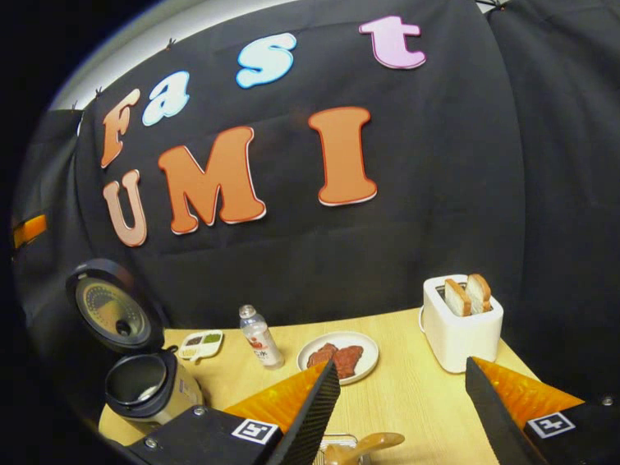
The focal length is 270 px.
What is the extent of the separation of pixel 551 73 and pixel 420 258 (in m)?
0.790

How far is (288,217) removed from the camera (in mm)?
762

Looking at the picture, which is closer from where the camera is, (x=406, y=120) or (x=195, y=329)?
(x=406, y=120)

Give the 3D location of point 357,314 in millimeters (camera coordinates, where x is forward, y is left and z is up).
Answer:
(809, -144, -301)

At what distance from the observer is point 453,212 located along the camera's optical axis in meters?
0.679

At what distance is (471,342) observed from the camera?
0.364m

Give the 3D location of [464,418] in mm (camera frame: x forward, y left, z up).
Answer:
(282, -226, -363)

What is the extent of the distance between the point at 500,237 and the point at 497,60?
703 mm

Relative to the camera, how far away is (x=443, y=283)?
51.1 cm

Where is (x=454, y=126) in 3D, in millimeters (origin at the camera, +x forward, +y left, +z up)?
(618, -386, 361)

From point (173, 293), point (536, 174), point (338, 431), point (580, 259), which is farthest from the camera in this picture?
point (173, 293)

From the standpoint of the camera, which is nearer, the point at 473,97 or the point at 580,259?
the point at 580,259

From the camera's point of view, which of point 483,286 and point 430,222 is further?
point 430,222

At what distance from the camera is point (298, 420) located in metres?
0.082

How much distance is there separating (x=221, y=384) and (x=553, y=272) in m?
0.997

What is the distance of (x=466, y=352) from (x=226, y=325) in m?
0.817

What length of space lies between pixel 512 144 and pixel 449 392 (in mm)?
796

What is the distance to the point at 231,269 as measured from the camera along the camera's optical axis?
83.5 cm

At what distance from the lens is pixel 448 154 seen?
0.642 meters

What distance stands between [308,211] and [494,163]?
0.580 metres

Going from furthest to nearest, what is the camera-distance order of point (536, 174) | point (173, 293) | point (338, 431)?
point (173, 293)
point (536, 174)
point (338, 431)

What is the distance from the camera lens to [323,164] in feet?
2.336

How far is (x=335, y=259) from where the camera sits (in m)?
0.773
